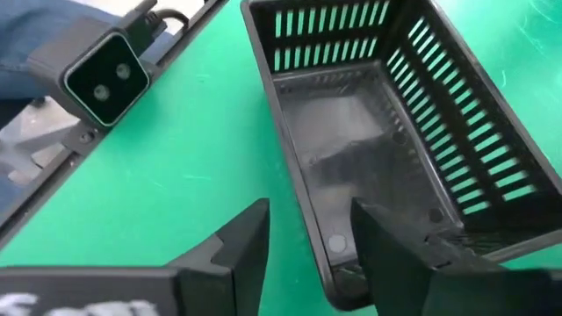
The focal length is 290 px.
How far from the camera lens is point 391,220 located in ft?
0.273

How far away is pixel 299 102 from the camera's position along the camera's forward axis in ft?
0.631

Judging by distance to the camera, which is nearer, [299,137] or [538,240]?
[538,240]

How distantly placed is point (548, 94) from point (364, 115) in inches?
5.86

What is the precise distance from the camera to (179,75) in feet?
0.651

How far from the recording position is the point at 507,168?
13.4 cm

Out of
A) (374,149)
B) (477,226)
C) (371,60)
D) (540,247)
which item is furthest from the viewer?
(371,60)

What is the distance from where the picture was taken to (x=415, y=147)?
7.13 inches

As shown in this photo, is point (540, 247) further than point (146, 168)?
No

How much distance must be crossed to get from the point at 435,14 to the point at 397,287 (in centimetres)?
15.5

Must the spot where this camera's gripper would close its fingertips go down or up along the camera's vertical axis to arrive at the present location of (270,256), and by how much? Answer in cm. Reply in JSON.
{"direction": "down", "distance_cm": 3.2}

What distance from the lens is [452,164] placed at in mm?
161

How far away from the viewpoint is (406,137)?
18.5 centimetres

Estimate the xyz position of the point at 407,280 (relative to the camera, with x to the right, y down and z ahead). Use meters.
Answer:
(0.030, 0.029, 0.067)

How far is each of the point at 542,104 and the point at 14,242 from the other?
345 millimetres

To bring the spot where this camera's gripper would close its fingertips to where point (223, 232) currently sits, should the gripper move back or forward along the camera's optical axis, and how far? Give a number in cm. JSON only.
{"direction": "back", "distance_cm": 3.5}

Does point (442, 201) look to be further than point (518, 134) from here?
Yes

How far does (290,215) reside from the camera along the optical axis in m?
0.159

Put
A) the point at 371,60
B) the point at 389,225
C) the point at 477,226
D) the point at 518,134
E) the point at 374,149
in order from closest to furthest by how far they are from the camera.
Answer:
the point at 389,225 → the point at 518,134 → the point at 477,226 → the point at 374,149 → the point at 371,60

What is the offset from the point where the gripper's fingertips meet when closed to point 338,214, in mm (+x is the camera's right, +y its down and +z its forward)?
(21, 12, 52)

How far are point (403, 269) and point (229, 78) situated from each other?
0.169 meters

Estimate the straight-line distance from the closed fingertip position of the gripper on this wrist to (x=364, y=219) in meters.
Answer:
0.024

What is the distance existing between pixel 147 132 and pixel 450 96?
0.180m

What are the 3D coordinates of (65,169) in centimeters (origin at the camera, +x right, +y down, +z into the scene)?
(-12.7, 0.6, 16.5)

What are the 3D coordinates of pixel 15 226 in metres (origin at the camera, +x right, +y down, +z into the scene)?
(-0.142, 0.035, 0.150)

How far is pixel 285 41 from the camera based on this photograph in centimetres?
17.5

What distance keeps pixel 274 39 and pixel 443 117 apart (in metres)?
0.110
